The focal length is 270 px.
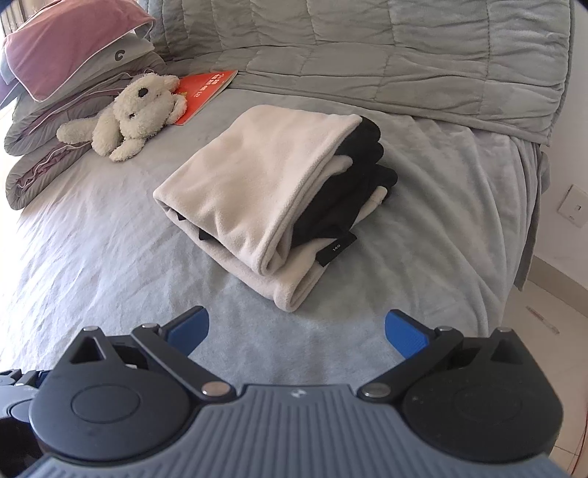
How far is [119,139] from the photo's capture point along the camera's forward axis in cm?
45.1

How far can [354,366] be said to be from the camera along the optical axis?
0.160 metres

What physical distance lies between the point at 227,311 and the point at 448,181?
0.774ft

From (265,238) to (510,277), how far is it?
21.9cm

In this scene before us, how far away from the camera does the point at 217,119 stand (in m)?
0.412

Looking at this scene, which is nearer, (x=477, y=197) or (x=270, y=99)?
(x=477, y=197)

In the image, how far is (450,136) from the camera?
0.905 feet

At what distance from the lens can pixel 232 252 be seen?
0.656 ft

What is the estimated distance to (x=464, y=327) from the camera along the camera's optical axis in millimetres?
165

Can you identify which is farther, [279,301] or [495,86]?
[495,86]

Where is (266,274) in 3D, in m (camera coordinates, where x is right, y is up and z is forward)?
(-0.021, -0.021, 0.185)

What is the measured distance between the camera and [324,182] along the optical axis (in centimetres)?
20.6

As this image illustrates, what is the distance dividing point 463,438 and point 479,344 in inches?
1.73

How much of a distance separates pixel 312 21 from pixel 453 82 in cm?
26.4

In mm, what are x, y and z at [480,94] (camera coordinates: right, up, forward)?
(252, 205, 269)

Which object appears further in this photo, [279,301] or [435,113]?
[435,113]

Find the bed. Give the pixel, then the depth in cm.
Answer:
(110, 257), 27.0 cm

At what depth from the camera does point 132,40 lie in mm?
452
